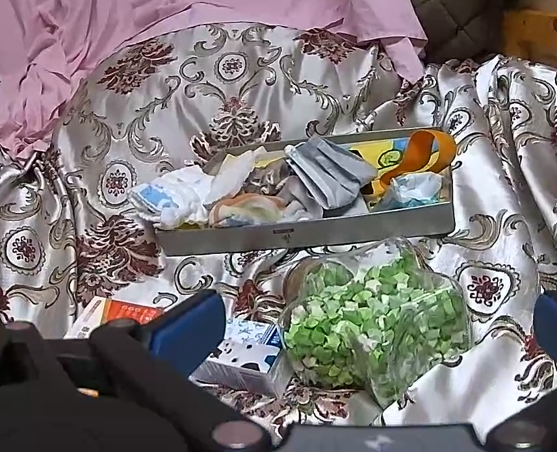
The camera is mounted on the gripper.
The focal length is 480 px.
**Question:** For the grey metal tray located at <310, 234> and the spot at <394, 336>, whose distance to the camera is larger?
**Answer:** grey metal tray located at <310, 234>

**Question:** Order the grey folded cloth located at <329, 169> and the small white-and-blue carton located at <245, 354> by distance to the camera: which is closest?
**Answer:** small white-and-blue carton

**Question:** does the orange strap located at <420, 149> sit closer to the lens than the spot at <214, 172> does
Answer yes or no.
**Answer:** Yes

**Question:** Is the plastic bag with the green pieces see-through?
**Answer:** Yes, it's clear.

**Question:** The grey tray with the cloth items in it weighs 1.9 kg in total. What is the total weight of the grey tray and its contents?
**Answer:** 1.9 kg

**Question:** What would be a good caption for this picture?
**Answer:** A robot gripper faces a tray of assorted cloth items and a bag of green pieces on ornate patterned fabric.

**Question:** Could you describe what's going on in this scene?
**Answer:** A shallow grey tray filled with bunched-up cloth items and an orange strap sits on shiny silver fabric with a dark red and grey ornate pattern. In front of it are a clear plastic bag of small green and whitish pieces and a couple of small cartons. Dark parts of a gripper show along the bottom edge, and pink cloth is draped at the top.

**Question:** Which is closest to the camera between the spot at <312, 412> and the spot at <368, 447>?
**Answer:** spot at <368, 447>

